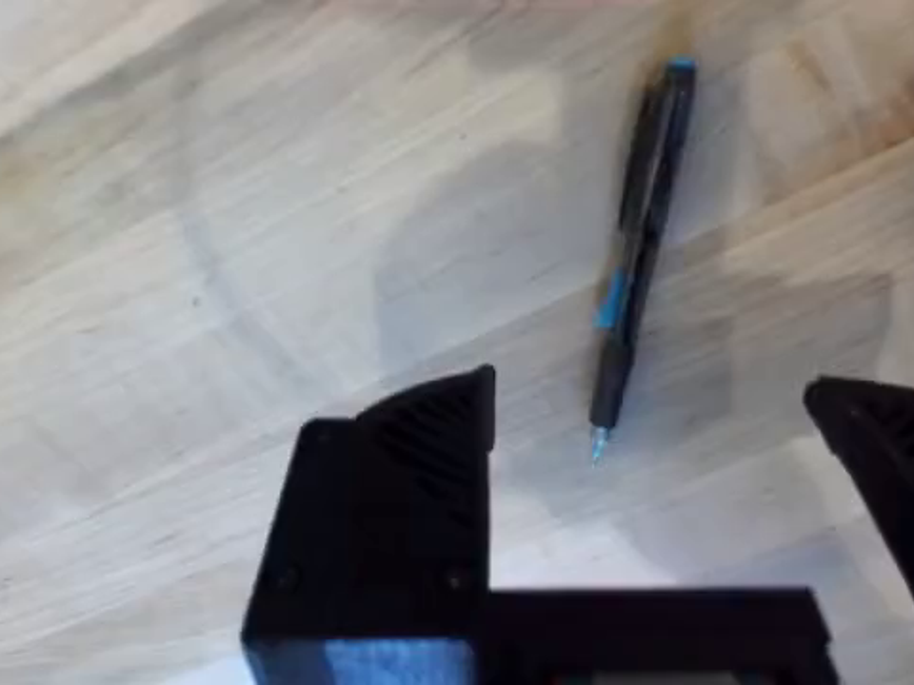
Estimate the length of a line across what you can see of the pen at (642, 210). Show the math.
Real size ≈ 13.0 cm
Opposite edges: (592, 429), (677, 58)
Size in pixels = √((677 - 592)² + (429 - 58)²) = 381 px
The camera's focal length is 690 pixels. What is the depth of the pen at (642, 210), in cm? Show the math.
Distance = focal length × real size / size in pixels = 690 × 13.0 / 381 = 23.5 cm
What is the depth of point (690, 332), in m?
0.25
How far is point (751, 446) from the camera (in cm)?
26.9
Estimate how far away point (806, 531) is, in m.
0.28
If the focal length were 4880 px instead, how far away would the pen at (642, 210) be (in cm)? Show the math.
Distance = focal length × real size / size in pixels = 4880 × 13.0 / 381 = 166.5 cm
